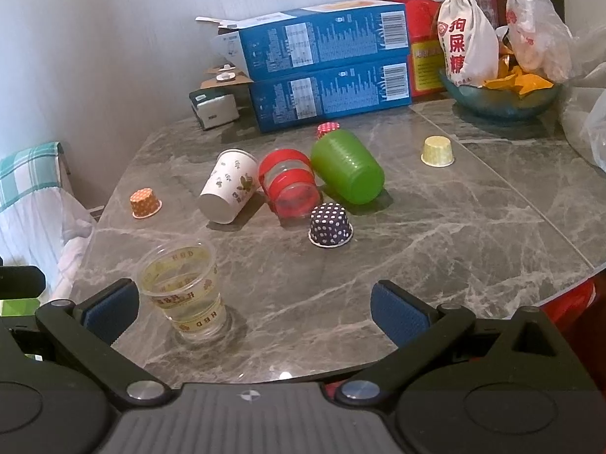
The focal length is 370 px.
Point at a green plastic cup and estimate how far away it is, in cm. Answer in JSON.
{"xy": [343, 162], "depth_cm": 41.9}
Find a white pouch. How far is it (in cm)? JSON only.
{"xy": [468, 40], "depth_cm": 48.4}
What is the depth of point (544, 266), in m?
0.268
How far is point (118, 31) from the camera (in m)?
0.804
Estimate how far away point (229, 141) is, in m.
0.710
